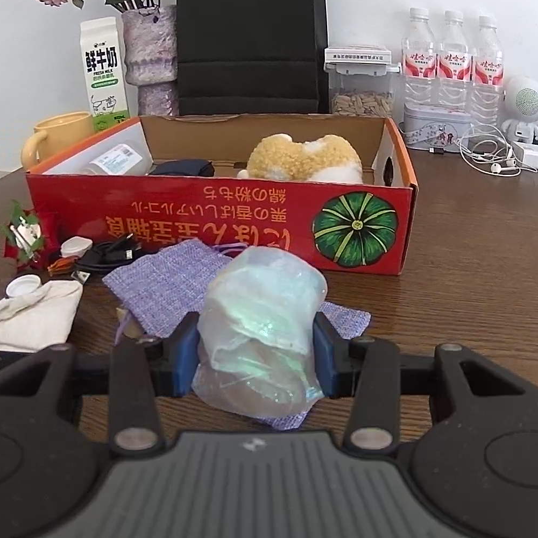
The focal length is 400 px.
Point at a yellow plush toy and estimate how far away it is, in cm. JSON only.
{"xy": [328, 160], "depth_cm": 32.6}
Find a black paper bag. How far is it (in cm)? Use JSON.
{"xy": [250, 9], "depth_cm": 58.2}
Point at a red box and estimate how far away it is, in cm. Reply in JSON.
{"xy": [334, 225], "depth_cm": 27.2}
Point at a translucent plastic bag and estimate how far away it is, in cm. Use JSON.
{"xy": [256, 369], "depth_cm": 11.7}
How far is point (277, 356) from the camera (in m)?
0.116
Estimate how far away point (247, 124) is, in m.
0.481
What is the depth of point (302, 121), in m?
0.464
